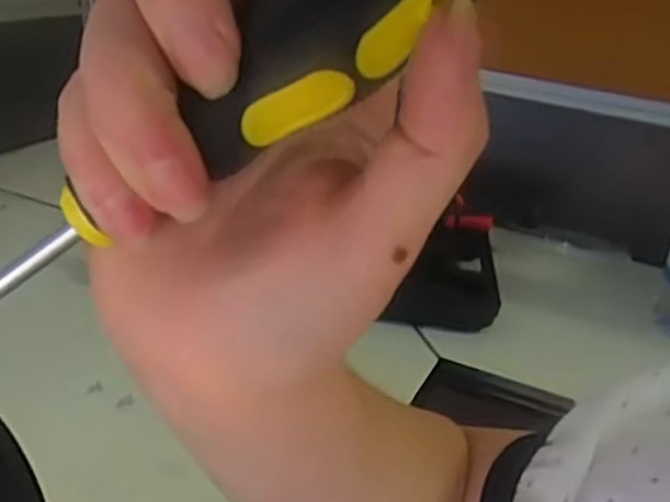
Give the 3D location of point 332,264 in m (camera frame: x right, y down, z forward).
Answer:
(0.000, 0.003, 0.156)

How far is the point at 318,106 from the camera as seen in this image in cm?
15.1

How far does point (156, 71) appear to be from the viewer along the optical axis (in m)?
0.145

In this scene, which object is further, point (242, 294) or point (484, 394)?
point (484, 394)

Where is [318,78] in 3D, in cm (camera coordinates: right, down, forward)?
(-0.3, -3.3, 14.5)

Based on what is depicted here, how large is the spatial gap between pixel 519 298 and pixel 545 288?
1.76 inches

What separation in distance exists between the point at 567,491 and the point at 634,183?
0.545 meters

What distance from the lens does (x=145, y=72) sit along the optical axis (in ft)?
0.470

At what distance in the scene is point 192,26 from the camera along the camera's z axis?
142mm

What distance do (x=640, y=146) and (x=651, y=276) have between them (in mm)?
129

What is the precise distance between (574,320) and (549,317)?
2.3cm

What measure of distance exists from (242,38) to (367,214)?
4.2 cm

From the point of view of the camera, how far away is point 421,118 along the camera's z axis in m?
0.145

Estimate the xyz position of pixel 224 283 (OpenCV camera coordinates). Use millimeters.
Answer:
(-25, 7, 167)

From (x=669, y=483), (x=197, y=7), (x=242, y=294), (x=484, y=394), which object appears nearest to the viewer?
(x=197, y=7)

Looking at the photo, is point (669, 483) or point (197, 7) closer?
point (197, 7)

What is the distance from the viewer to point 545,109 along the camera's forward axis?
29.61 inches

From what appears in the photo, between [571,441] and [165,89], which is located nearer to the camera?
[165,89]

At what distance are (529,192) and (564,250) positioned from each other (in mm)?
81

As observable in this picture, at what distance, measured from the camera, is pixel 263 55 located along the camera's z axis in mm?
147

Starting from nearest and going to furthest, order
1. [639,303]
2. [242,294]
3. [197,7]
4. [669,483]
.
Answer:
[197,7] < [242,294] < [669,483] < [639,303]

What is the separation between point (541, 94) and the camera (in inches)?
29.64

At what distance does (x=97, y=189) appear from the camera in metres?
0.151
